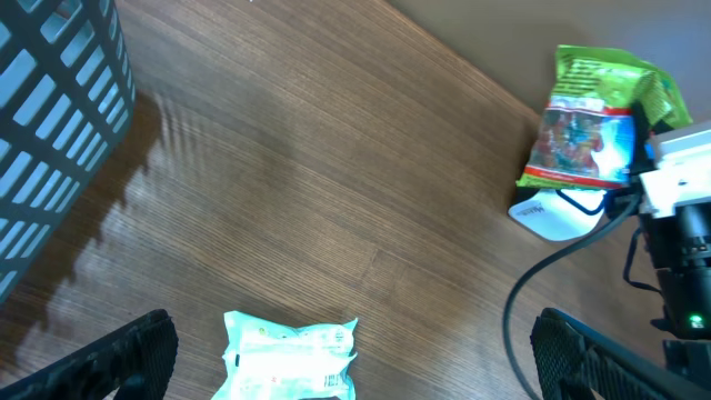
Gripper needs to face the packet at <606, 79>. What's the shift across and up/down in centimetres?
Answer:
Right by 23.1 centimetres; up by 2.8 centimetres.
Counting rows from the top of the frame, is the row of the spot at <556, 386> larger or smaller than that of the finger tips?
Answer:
Larger.
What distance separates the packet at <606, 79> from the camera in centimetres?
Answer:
33.1 centimetres.
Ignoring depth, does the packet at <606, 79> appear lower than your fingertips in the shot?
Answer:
No.
